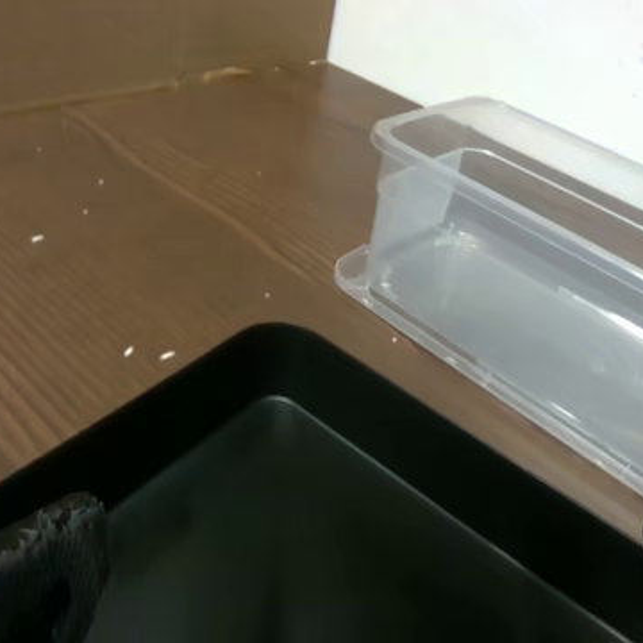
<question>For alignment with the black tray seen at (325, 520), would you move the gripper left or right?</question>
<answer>left</answer>
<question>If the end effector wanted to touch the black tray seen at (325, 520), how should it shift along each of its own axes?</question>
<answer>Left by 21 mm / down by 106 mm / forward by 108 mm</answer>
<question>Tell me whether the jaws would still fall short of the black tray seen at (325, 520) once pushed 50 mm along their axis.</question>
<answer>Yep</answer>
